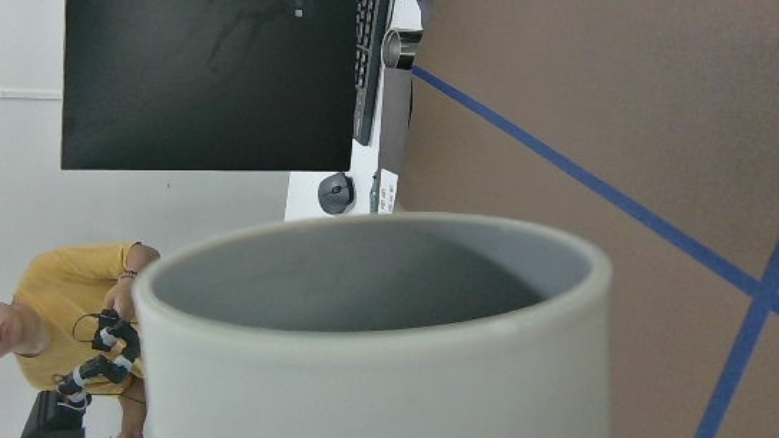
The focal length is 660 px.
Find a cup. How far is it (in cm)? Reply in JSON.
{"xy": [401, 351], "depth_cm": 10.1}
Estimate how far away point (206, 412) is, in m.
0.109
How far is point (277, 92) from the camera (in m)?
0.732
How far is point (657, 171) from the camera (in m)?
0.397
